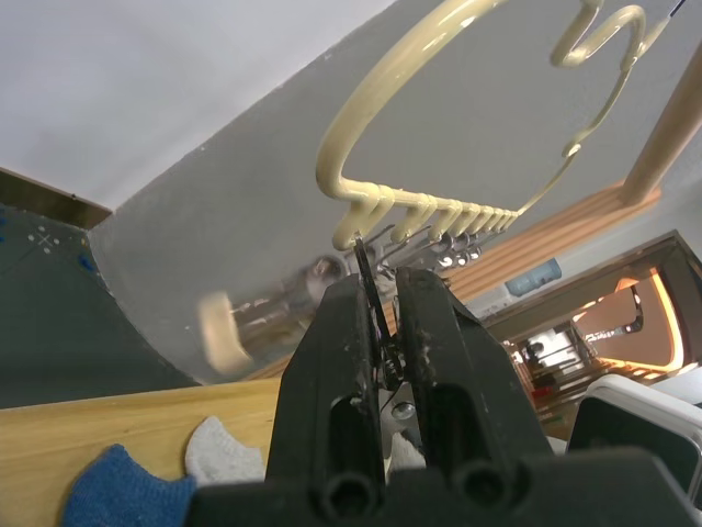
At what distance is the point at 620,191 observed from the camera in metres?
0.49

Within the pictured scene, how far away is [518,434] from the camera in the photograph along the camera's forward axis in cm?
6.2

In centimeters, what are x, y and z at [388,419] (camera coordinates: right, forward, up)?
(0.8, 9.0, -3.4)

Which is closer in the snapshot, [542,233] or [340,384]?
[340,384]

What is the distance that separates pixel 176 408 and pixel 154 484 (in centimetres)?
6.4

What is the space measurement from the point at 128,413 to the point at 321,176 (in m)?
0.28

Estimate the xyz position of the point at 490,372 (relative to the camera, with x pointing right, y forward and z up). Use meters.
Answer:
(0.022, 0.069, -0.018)

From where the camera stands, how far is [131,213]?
1045mm

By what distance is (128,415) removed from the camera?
29.8 cm

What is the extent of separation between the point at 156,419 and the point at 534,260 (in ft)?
1.39

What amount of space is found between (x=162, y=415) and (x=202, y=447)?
4.1cm

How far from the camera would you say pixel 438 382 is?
0.211ft

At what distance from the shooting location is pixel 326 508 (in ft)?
0.17

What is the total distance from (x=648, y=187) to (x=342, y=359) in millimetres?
519

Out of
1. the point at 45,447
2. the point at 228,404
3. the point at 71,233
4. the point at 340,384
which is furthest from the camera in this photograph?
the point at 71,233

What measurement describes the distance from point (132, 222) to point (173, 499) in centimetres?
88.8

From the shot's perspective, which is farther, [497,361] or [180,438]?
[180,438]

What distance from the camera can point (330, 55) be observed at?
900mm

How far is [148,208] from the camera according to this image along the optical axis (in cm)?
102.4

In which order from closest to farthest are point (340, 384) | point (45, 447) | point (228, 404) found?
1. point (340, 384)
2. point (45, 447)
3. point (228, 404)

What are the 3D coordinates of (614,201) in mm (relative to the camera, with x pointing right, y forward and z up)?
(304, 496, 66)

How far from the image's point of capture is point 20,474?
0.23 m

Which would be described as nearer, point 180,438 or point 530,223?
point 180,438
